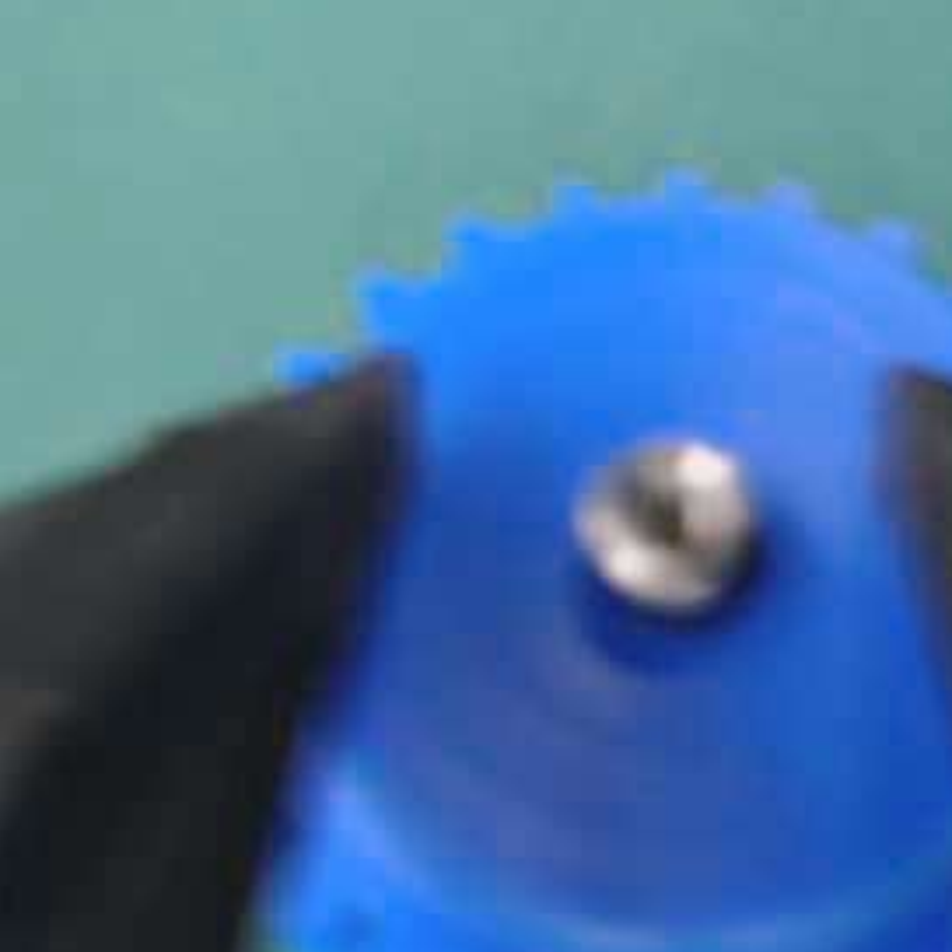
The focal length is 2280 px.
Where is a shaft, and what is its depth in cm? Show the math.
Pixel: (666, 519)
Edge pixels: (575, 526), (754, 526)
Span in the image = 754 − 575 = 179 px
Physical span ≈ 1.3 cm
Depth = focal length × physical span ÷ span in the image = 2280 × 1.3 ÷ 179 = 16.6 cm
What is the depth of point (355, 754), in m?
0.159
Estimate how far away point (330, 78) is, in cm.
23.6
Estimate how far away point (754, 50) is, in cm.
23.8
